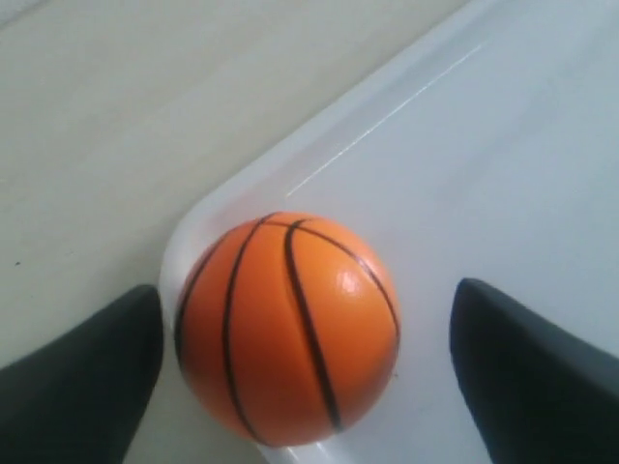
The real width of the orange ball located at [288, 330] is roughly 0.053 m.
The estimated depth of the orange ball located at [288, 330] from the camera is 0.103 m.
